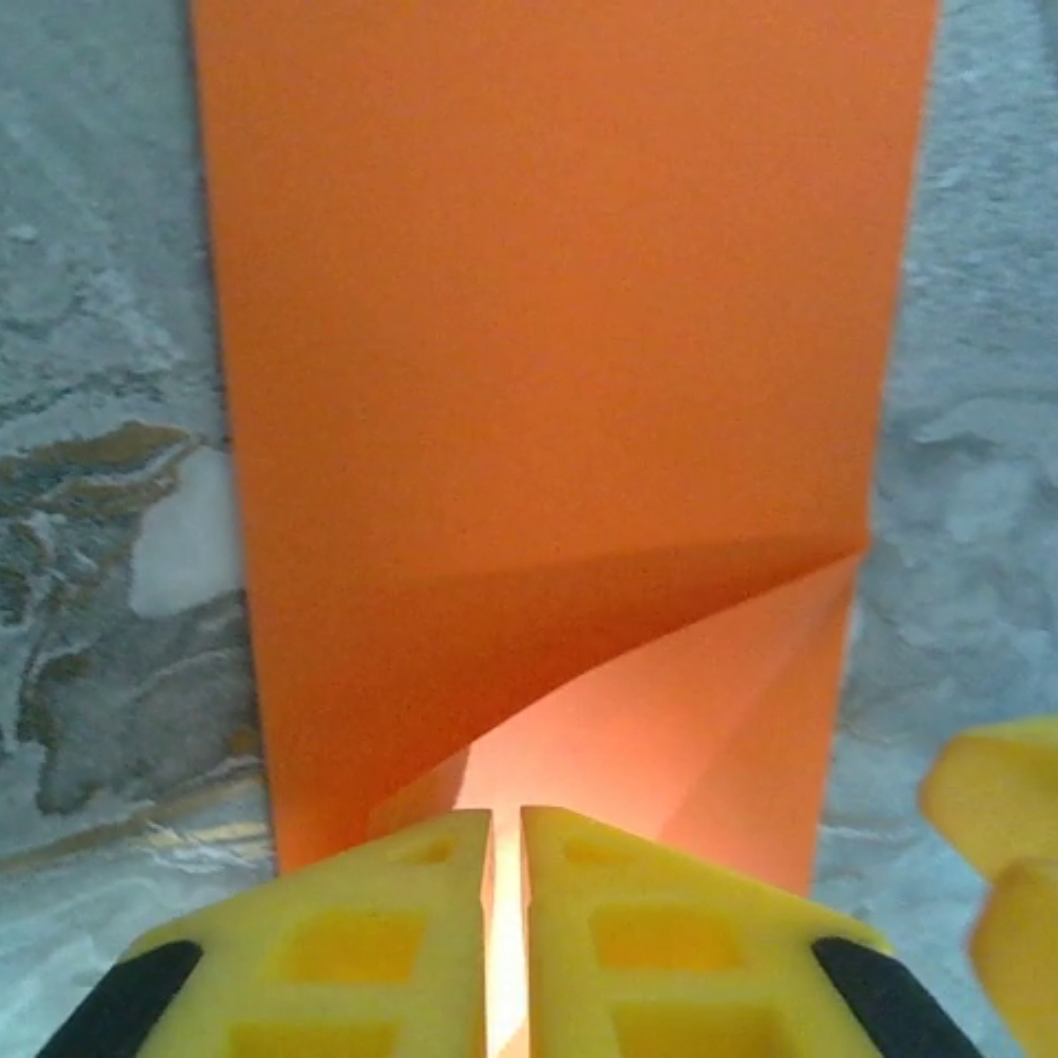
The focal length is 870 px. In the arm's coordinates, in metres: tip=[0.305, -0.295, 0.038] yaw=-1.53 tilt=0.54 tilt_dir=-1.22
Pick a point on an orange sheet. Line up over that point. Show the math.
Orange sheet: pixel (556, 254)
Where the gripper would land: (419, 760)
Error right in the image ≈ 0.018 m
Error up in the image ≈ 0.062 m
Image right, in the arm's axes = (cos(yaw), sin(yaw)) = (cos(-1.53), sin(-1.53)) = (0.041, -0.999)
Image up, in the arm's axes = (-sin(yaw), cos(yaw)) = (0.999, 0.041)
Move = error right × image right + error up × image up = 0.018 × (0.041, -0.999) + 0.062 × (0.999, 0.041) = (0.063, -0.015) m
Target = tip + move = (0.305, -0.295) + (0.063, -0.015) = (0.368, -0.310) m
Length of the move = √(0.063² + (-0.015)²) = 0.065 m
Lined up before the move (within 0.02 m)? 0.065 ≥ 0.02, so no
